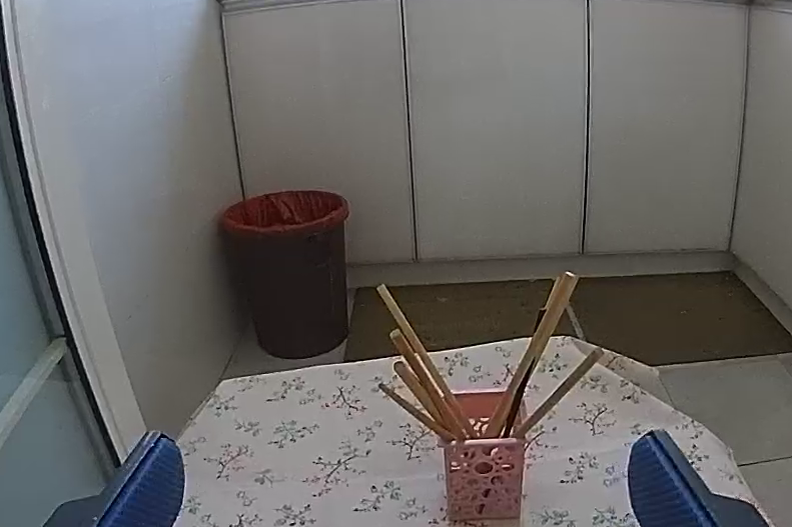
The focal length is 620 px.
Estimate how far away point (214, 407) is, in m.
0.70
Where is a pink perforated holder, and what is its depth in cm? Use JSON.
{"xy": [484, 469], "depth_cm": 50.9}
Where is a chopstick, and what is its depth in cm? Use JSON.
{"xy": [534, 419], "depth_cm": 47.1}
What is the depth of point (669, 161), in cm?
134.5
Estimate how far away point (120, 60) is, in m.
0.81
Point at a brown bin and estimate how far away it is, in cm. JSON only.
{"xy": [283, 239], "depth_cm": 113.8}
